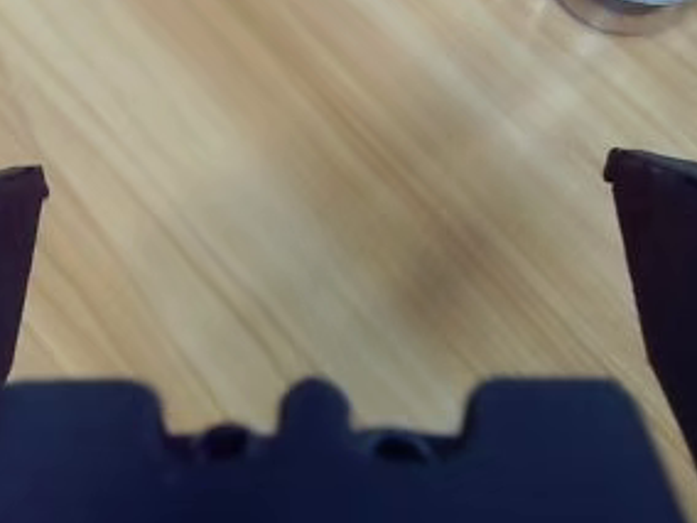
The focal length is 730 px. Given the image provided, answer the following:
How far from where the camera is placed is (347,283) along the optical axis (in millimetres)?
286

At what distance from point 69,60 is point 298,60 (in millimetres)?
99

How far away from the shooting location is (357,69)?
305mm

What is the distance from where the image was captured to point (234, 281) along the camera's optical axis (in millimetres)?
285

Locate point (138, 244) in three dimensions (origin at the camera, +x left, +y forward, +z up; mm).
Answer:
(84, 288, 7)

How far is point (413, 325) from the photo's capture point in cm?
28.2

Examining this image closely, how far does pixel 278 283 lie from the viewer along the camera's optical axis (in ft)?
0.936

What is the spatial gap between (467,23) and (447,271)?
0.359ft

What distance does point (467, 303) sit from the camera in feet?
0.933

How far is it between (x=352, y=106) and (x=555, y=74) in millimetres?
86

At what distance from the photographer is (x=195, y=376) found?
0.277 meters

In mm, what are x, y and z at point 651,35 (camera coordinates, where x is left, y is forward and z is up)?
(-128, 308, 95)

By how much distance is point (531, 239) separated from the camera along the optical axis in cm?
29.0

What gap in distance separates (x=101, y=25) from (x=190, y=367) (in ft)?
0.507

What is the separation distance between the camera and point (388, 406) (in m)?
0.275

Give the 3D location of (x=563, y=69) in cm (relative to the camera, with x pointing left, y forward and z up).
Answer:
(-9.0, 30.6, 8.0)

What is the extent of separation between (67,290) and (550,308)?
188 millimetres

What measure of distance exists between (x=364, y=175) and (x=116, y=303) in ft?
0.363
